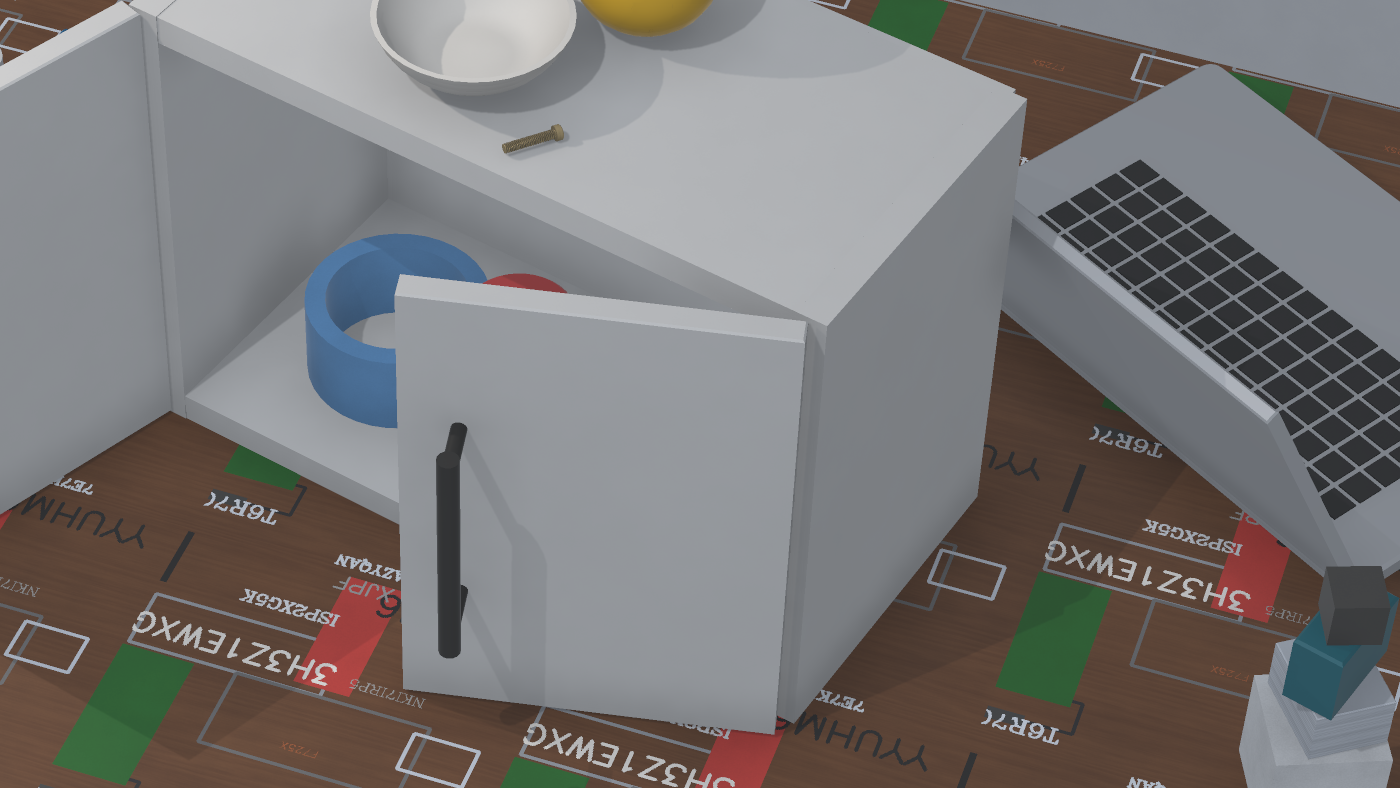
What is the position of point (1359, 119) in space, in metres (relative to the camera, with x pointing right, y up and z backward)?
(0.381, 0.159, -2.360)

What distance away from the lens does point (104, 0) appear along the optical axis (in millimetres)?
2392

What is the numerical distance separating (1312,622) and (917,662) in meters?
0.250

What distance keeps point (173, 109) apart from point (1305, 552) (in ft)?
2.031

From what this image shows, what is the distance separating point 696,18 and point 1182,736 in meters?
0.433

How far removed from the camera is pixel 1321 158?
7.602 feet

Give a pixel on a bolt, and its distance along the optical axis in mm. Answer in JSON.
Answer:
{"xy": [534, 139], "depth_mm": 1901}

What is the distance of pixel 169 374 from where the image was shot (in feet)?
7.022

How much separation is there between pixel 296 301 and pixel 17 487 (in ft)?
0.635

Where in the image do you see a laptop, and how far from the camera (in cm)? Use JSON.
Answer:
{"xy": [1243, 290], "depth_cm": 223.9}

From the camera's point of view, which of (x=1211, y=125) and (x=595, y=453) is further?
(x=1211, y=125)

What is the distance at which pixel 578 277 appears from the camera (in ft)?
7.247

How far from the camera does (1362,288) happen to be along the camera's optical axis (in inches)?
88.32

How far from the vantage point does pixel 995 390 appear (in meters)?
2.194

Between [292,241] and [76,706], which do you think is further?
[292,241]

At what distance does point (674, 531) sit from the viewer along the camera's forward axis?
1921 millimetres

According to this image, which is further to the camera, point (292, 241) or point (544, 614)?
point (292, 241)

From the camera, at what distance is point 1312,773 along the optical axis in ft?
6.281

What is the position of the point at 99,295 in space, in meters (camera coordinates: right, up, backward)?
(-0.303, 0.050, -2.060)
